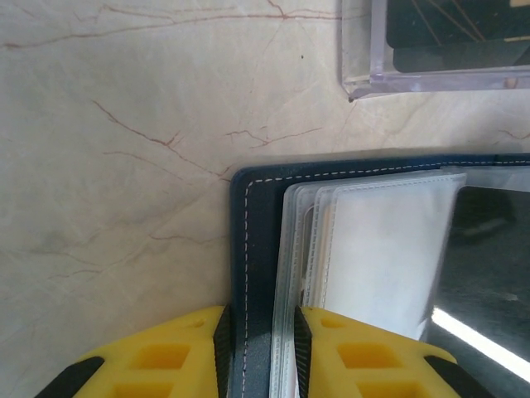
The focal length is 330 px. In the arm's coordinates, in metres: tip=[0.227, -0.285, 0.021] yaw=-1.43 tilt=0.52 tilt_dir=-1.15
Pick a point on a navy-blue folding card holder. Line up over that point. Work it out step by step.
Navy-blue folding card holder: pixel (248, 249)
Where the gripper would land: (263, 323)
Offset right in the image ≈ -0.004 m
Offset up in the image ≈ 0.024 m
Image right, in the arm's axes = (cos(yaw), sin(yaw)) = (cos(-1.43), sin(-1.43)) = (0.140, -0.990)
Image up, in the arm's axes = (-sin(yaw), cos(yaw)) = (0.990, 0.140)
Move = offset right * image right + offset up * image up = -0.004 * (0.140, -0.990) + 0.024 * (0.990, 0.140) = (0.023, 0.007) m
New position = tip + move = (0.227, -0.285) + (0.023, 0.007) = (0.250, -0.278) m
Length of the move = sqrt(0.023^2 + 0.007^2) = 0.024 m
Lined up before the move (within 0.02 m)? 0.024 >= 0.02, so no
